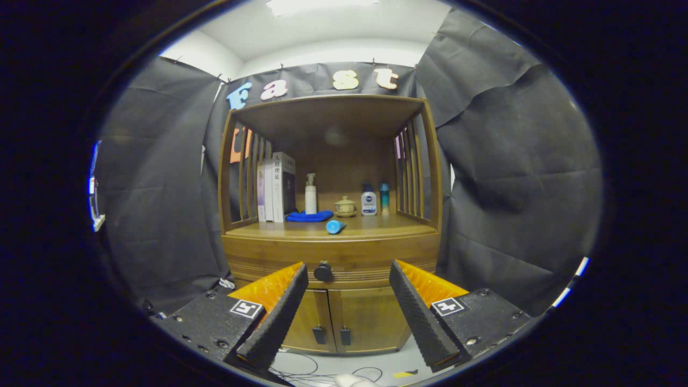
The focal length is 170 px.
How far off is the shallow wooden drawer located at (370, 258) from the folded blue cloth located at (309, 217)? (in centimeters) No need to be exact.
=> My estimate is 29 centimeters.
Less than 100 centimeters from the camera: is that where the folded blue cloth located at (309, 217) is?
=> yes
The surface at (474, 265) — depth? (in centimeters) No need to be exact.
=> 63 centimeters.
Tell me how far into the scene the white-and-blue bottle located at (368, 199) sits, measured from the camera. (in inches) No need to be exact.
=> Around 26 inches.
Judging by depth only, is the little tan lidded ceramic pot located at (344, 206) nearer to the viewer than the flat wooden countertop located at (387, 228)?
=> no
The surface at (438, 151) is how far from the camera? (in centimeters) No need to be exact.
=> Looks like 36 centimeters.
